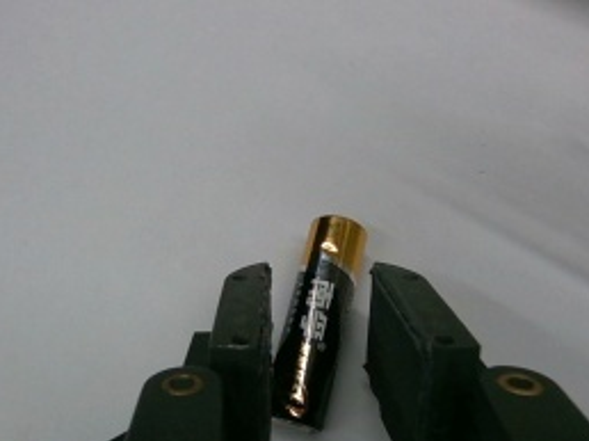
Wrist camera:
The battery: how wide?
1.3 cm
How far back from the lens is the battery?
10.9 cm
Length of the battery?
5.0 cm
